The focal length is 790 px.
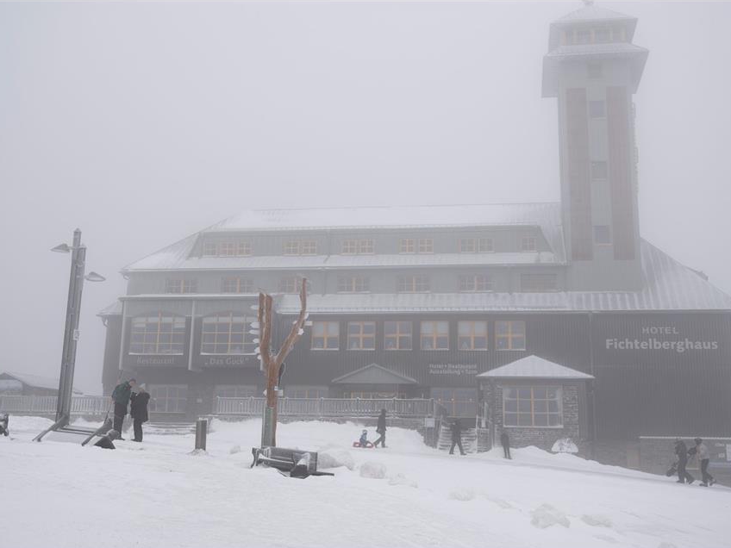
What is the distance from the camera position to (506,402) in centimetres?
3479

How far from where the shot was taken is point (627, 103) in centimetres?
4225

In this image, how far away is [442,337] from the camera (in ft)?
130

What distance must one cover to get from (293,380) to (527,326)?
12.1 m

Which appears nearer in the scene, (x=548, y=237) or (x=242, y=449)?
(x=242, y=449)

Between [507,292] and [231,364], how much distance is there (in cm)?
1463

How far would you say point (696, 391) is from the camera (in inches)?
1423

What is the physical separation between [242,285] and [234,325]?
4.16 m

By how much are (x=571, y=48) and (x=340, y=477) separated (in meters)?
33.3

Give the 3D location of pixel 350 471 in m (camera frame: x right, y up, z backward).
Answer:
(-0.35, -4.57, -18.19)

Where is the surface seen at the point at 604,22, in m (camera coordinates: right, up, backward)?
(13.42, 14.09, -43.85)

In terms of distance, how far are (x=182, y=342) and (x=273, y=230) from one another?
8607 mm

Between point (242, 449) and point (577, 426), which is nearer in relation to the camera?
point (242, 449)

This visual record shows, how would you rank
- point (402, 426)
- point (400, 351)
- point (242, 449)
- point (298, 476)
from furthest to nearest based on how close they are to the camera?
point (400, 351)
point (402, 426)
point (242, 449)
point (298, 476)

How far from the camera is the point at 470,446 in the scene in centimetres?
3228

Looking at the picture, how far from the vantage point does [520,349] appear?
127 feet

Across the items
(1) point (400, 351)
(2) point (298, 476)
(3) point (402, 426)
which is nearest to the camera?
(2) point (298, 476)

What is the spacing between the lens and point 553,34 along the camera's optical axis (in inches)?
1763

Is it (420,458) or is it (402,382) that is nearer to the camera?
(420,458)

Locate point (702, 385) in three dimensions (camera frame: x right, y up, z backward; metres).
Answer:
(15.70, -5.20, -36.19)

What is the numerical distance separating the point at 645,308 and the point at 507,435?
11.8 m

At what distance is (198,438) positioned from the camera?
20000mm

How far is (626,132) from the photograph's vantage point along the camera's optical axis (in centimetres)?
4185
